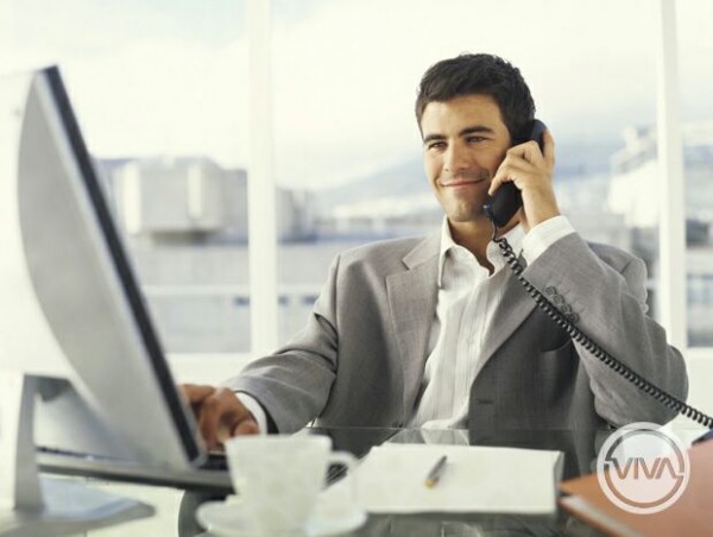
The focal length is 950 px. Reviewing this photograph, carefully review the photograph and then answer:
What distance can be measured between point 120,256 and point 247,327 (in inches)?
125

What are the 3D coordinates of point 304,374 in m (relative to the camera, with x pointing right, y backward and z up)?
(-0.09, -1.69, -0.19)

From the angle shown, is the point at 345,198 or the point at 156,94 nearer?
the point at 156,94

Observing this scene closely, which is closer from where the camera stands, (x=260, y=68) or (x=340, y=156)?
(x=260, y=68)

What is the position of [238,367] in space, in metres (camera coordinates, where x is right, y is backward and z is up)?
(-0.48, -3.86, -0.40)

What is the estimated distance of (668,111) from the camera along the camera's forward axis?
3.73 metres

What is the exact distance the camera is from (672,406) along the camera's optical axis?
1.59m

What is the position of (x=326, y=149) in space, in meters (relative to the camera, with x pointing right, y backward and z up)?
(-0.15, -4.56, 0.57)

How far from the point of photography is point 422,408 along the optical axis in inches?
69.2

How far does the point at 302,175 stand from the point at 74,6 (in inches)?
49.4

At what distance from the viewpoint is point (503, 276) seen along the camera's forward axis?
5.87 ft

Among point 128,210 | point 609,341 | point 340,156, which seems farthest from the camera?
point 128,210

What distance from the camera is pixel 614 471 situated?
1086mm

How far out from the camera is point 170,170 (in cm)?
474

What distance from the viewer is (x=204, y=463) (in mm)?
1013

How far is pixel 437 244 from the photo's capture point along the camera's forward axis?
1.89m

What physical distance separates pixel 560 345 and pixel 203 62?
2.84 metres

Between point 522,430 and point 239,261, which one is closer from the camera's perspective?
point 522,430

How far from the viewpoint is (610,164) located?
4562 mm

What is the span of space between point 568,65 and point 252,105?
4.83 feet

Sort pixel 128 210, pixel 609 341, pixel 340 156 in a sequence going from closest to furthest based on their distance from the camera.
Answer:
pixel 609 341 < pixel 340 156 < pixel 128 210

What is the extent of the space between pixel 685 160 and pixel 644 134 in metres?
0.48

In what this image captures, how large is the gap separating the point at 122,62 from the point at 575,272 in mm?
3100
